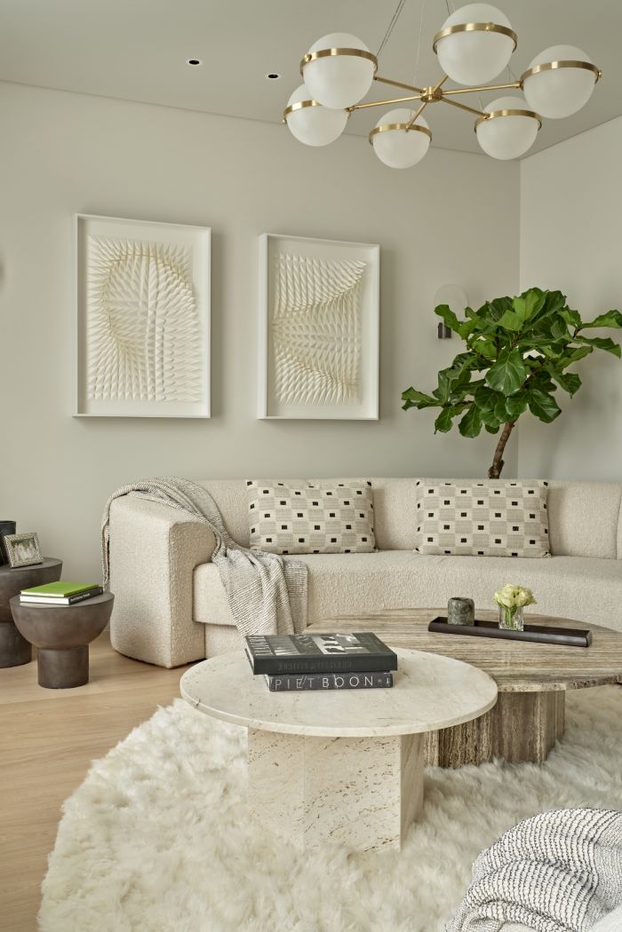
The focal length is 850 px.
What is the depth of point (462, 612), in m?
2.65
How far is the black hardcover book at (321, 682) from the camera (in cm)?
188.0
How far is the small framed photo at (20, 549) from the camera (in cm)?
372.3
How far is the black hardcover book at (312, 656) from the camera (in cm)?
189.6
